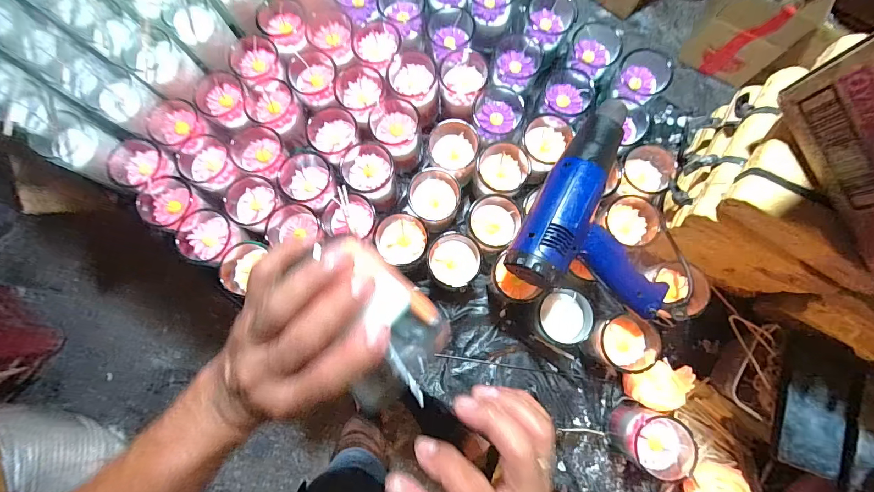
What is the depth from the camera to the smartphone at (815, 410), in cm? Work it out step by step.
Edges: (828, 339), (815, 476)
Real size parallel to the image plane ≈ 16.3 cm
Size in the image = √((828 − 815)² + (476 − 339)²) = 138 px
Focal length ≈ 370 px
Distance = focal length × real size ÷ size in the image = 370 × 16.3 ÷ 138 = 43.7 cm
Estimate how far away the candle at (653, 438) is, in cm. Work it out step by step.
Edges: (609, 418), (697, 462)
Real size parallel to the image plane ≈ 12.6 cm
Size in the image = √((697 − 609)² + (462 − 418)²) = 98 px
Distance = focal length × real size ÷ size in the image = 370 × 12.6 ÷ 98 = 47.6 cm
